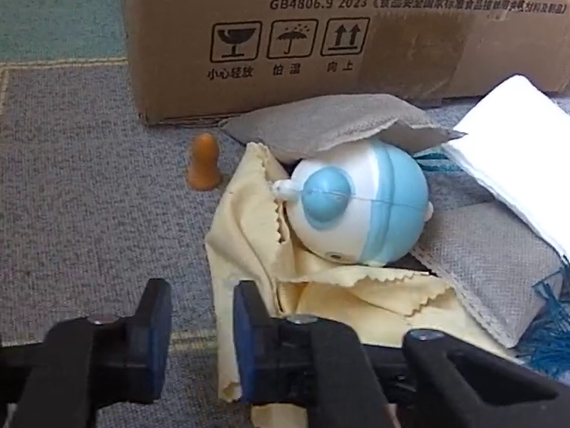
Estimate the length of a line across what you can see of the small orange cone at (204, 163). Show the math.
Physical size: about 2.4 cm
Edges: (204, 132), (204, 191)
Size in pixels = 191 - 132 = 59 px
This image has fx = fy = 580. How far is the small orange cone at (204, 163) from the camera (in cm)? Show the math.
Depth = focal length * physical size / size in pixels = 580 * 2.4 / 59 = 23.6 cm
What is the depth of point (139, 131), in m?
0.251
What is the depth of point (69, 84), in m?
0.272
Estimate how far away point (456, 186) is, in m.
0.243
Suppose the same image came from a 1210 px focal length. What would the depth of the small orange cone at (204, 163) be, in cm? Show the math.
Depth = focal length * physical size / size in pixels = 1210 * 2.4 / 59 = 49.2 cm
